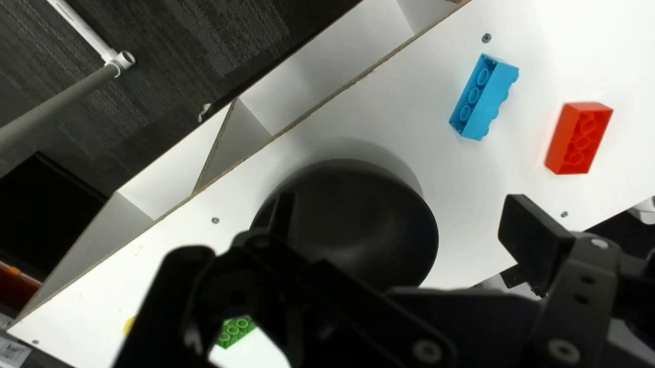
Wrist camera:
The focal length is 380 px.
In this image, the depth of the spot at pixel column 462, row 122 is roughly 0.338 meters.
Seen from the camera, of the green block at pixel column 236, row 331 and the bowl at pixel column 353, row 205 the further one is the green block.
Looking at the spot at pixel column 569, row 345 and the spot at pixel column 138, row 143, what sits nearer the lens is the spot at pixel column 569, row 345.
